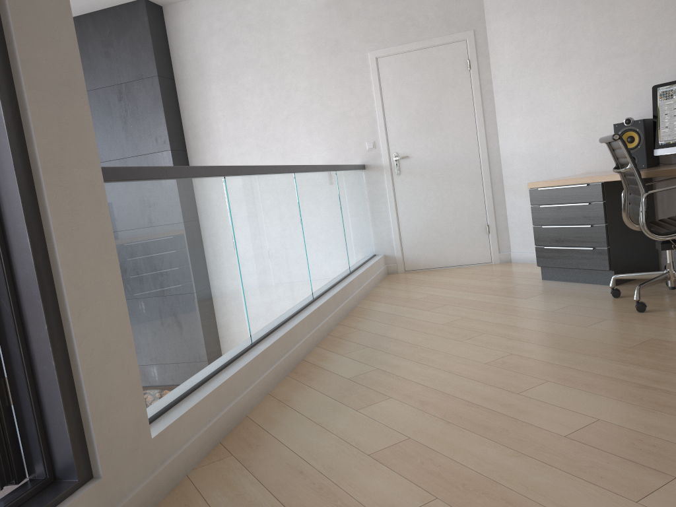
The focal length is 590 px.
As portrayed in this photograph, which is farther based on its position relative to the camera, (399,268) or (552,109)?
(399,268)

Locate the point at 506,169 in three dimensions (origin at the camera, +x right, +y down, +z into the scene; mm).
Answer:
(1533, -765, 5321)

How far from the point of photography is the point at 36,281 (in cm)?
157

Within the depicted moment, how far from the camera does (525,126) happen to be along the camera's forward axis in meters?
5.04

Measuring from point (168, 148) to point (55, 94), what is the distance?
4347 millimetres

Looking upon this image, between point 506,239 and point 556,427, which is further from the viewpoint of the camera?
point 506,239

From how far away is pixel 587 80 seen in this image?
4.46 meters

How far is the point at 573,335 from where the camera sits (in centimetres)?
300

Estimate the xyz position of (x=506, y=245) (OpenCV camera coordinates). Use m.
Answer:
(1.57, -0.08, 5.46)

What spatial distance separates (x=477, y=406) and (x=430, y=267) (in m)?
3.43

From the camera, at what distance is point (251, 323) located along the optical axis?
294 cm

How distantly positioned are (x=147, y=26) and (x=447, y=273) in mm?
3766

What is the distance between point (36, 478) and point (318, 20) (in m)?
4.93

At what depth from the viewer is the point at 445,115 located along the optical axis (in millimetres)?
5426

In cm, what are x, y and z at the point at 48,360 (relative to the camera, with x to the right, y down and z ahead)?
(-79, 29, 159)

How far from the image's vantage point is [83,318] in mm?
1672

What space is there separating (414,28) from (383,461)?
14.6 feet

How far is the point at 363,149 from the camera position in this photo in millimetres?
5679

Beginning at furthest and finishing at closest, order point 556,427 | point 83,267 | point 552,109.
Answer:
point 552,109 → point 556,427 → point 83,267

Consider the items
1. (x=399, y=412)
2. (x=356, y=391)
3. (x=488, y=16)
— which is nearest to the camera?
(x=399, y=412)

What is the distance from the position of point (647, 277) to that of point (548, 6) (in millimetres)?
2399

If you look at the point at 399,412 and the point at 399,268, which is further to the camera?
the point at 399,268

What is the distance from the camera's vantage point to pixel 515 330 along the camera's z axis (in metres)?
3.24
